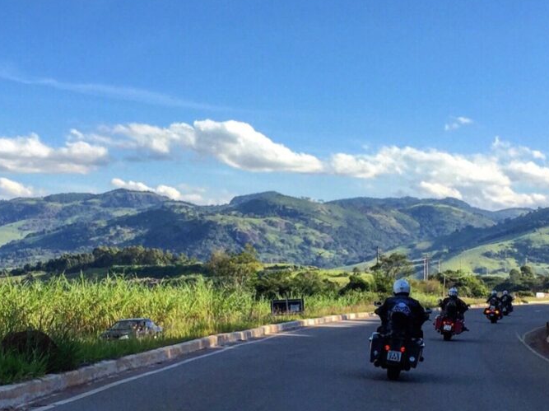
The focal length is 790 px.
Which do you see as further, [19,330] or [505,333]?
[505,333]

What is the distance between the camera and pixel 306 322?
1404 inches

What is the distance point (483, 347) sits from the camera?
76.9 ft

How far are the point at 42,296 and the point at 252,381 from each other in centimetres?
814

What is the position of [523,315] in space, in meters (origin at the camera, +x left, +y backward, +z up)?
(-18.07, -56.95, -7.93)

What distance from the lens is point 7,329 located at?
43.2 ft

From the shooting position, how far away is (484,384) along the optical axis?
44.4 feet

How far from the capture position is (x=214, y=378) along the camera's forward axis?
13.3m

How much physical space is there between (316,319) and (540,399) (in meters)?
26.2

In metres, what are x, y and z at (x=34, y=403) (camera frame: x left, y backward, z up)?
(3.05, -10.22, -2.53)

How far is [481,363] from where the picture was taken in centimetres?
1784

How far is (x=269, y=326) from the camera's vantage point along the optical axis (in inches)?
1108

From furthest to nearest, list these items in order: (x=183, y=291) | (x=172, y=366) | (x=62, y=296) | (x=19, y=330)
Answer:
(x=183, y=291), (x=62, y=296), (x=172, y=366), (x=19, y=330)

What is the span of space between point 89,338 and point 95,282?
23.4ft

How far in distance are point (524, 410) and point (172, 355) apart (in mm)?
8783

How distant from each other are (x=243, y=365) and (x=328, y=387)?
3.67 metres

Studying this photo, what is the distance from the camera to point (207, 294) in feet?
95.5

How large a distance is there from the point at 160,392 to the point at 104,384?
1312 mm

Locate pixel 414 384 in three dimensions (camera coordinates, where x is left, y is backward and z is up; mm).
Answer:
(-2330, -13152, -2971)

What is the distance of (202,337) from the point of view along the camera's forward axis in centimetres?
2096

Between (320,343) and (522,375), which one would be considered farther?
(320,343)

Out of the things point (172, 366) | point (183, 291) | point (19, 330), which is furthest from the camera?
point (183, 291)

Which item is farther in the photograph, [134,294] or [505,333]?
[505,333]
